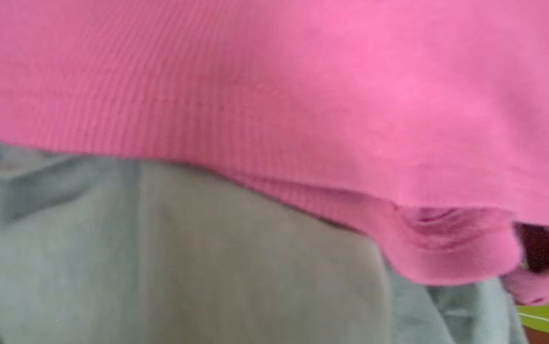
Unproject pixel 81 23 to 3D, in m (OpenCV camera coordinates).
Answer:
(-0.051, -0.037, 0.073)

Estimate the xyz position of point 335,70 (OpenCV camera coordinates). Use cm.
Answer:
(1.5, -2.5, 8.6)

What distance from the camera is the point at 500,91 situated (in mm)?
113

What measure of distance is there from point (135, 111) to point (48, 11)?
39 millimetres

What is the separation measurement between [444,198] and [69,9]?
11.7cm

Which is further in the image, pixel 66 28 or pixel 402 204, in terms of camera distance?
pixel 402 204

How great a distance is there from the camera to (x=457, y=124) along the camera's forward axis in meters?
0.104

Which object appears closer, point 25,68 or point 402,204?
point 25,68

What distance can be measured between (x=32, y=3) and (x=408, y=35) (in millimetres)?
106

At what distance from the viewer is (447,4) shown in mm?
100

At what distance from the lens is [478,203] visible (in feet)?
0.348

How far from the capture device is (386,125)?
0.092m

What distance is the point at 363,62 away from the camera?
0.291 feet

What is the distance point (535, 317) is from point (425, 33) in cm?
50.7

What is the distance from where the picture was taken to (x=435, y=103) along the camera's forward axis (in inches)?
3.93

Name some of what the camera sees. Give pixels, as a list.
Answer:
- sage-green cloth [114,310]

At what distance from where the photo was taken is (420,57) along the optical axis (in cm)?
9.7
